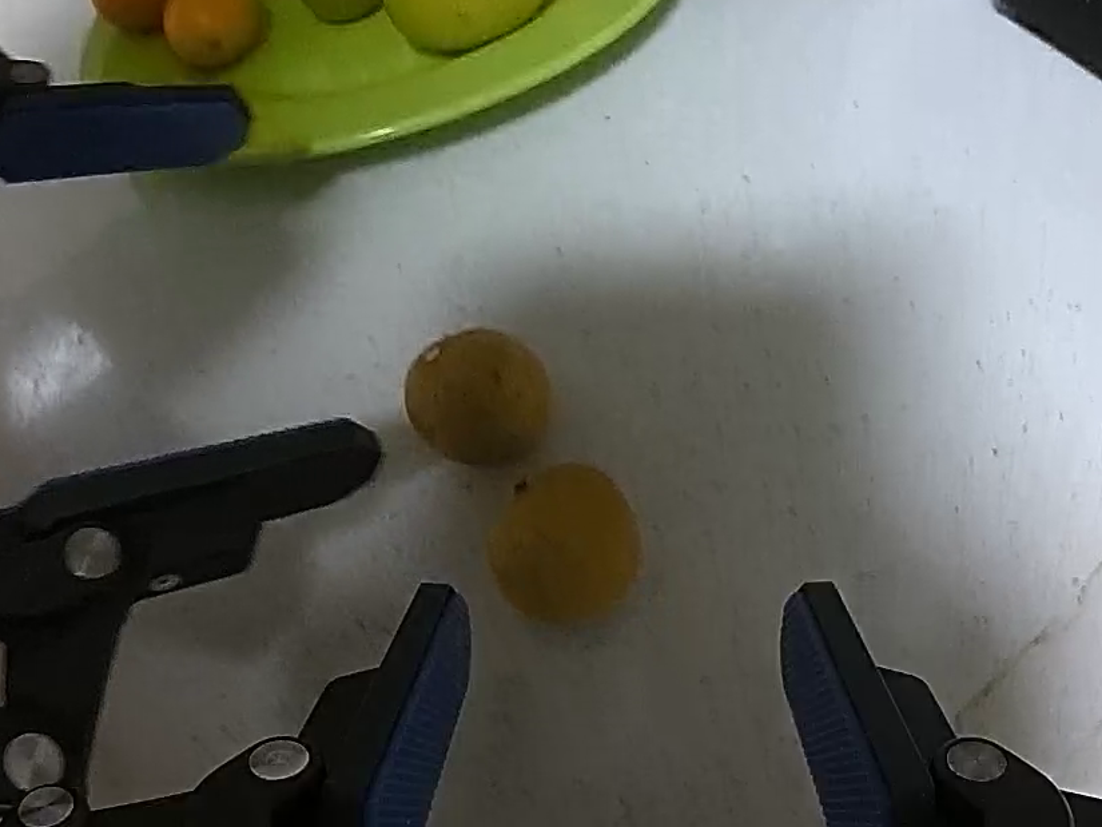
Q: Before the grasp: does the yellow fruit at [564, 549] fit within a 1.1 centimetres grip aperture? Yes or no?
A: No.
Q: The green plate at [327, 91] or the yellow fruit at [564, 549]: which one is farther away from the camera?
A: The green plate.
